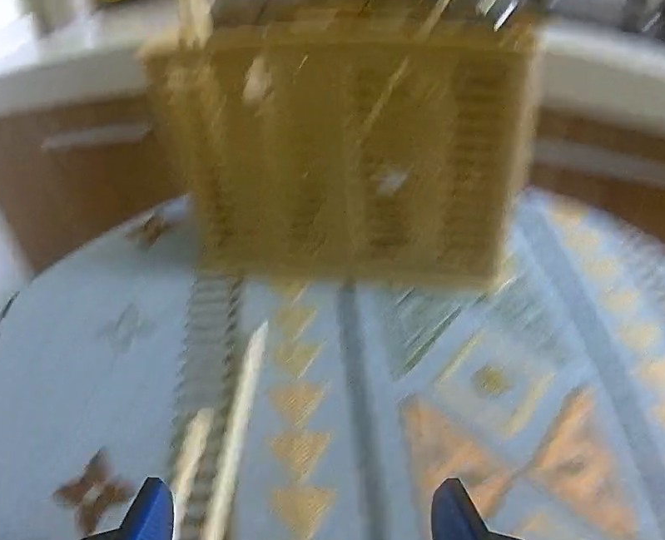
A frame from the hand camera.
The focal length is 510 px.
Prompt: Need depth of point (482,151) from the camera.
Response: around 23 cm

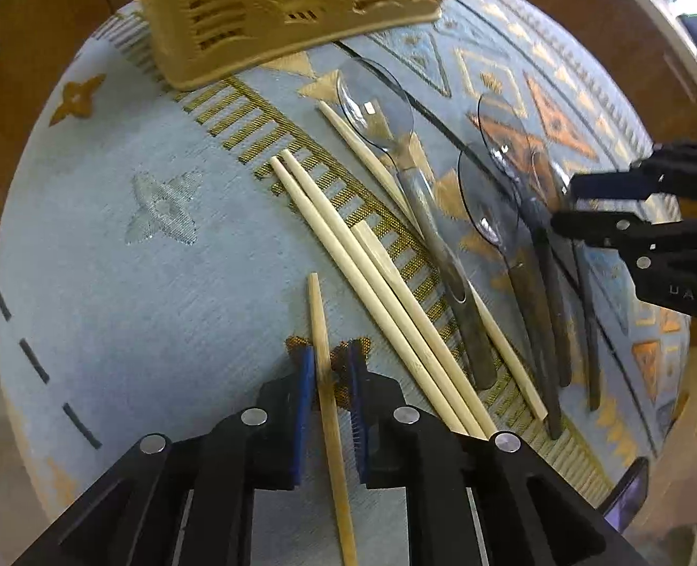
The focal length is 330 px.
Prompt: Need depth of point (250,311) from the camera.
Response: around 13 cm

